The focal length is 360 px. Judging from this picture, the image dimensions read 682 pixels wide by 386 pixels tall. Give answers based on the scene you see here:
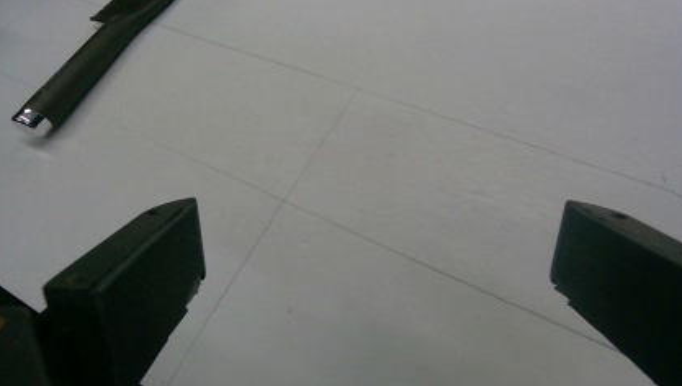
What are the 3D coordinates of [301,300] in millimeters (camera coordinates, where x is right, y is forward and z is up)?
(-19, 174, -53)

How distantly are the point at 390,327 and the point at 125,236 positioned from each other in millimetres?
126

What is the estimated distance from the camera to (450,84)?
0.758ft

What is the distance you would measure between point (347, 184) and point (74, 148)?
0.183 metres

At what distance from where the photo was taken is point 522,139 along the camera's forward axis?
0.207 metres

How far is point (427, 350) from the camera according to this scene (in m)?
0.159

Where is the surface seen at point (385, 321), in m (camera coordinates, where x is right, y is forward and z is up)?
(0.021, 0.166, -0.060)

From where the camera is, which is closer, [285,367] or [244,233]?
[285,367]

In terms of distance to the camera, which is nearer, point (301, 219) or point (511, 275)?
point (511, 275)

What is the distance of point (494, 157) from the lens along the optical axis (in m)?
0.203

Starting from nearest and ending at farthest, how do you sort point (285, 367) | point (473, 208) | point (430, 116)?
point (285, 367), point (473, 208), point (430, 116)

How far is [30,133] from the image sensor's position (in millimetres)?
234

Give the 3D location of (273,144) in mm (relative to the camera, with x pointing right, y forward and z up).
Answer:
(-41, 220, 30)

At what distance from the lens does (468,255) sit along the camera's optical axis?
178 mm

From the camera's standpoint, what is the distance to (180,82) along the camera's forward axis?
0.828ft

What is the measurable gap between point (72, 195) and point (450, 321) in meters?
0.227

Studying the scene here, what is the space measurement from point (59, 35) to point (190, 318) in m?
0.274

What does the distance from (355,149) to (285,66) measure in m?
0.088

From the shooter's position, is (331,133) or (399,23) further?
(399,23)

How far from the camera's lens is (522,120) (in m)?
0.214

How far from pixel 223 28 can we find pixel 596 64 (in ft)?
0.876

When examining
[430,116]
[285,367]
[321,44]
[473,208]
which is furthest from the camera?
[321,44]

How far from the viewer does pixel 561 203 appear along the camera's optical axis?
187 millimetres
